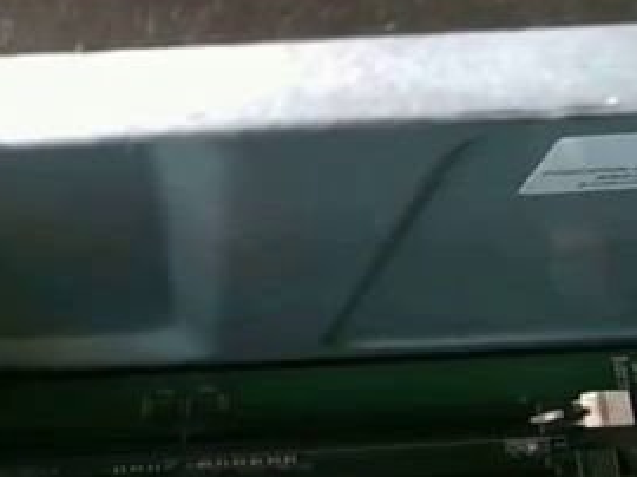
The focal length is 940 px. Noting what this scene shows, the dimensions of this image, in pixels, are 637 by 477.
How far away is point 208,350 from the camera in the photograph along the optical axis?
18.4 cm

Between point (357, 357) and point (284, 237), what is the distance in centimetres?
8.6

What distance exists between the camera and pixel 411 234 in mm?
117

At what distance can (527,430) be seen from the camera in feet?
0.638

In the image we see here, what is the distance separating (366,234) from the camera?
11.5cm

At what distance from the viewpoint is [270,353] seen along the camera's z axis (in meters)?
0.185

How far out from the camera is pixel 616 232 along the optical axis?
0.125m

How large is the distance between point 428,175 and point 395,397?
10.5 cm

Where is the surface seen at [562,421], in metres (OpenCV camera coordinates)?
(0.046, 0.035, 0.188)

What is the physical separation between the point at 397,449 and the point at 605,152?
110 mm

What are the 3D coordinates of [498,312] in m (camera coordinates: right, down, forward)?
(0.031, 0.013, 0.171)

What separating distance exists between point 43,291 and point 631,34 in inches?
4.34

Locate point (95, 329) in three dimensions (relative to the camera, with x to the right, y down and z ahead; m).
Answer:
(-0.041, 0.017, 0.171)

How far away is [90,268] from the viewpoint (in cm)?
13.4

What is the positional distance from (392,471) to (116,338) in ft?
0.196

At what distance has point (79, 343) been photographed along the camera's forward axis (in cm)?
17.8

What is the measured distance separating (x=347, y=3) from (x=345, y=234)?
6.4 centimetres

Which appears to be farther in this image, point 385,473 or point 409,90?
point 385,473

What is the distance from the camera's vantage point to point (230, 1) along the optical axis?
0.051 metres
